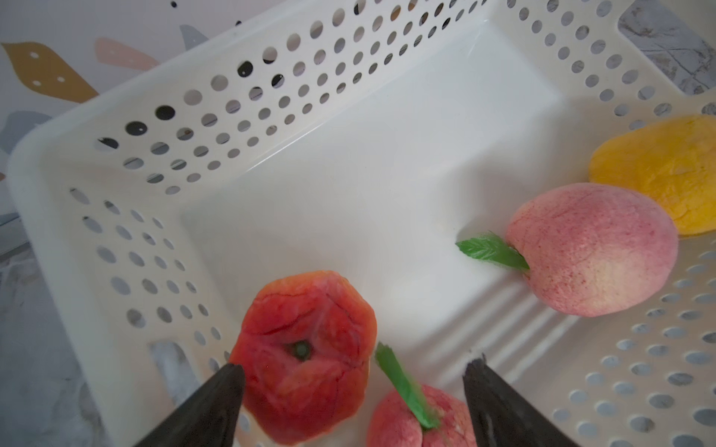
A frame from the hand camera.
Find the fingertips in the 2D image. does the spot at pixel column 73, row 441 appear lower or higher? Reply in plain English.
In the 2D image, the spot at pixel column 73, row 441 appears lower than the fingertips.
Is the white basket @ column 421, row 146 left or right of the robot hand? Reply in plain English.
Looks like right.
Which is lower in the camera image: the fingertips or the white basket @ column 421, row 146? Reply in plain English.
The fingertips are lower in the camera image.
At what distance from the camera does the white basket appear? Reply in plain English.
19.3 cm.
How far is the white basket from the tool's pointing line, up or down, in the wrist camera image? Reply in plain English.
Approximately 5.6 cm up.
